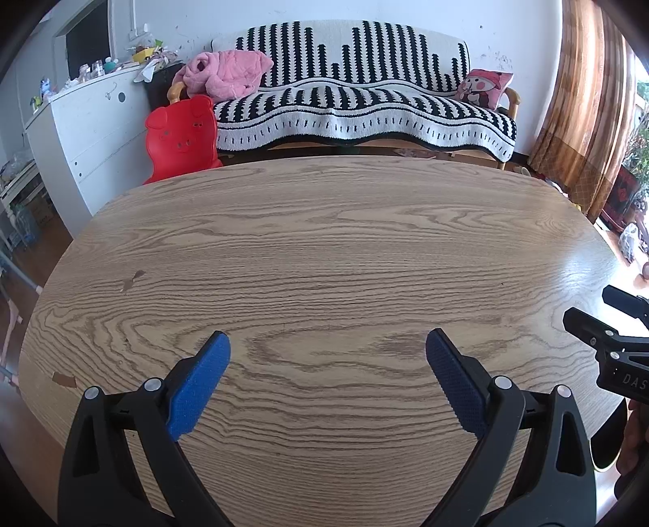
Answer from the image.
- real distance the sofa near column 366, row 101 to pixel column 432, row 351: 99.3 centimeters
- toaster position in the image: not visible
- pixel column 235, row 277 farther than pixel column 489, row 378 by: 18.3 centimeters
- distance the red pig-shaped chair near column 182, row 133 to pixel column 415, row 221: 97.5 centimeters
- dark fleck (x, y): column 130, row 281
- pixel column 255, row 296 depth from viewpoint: 23.2 centimeters
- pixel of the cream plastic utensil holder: not in this picture
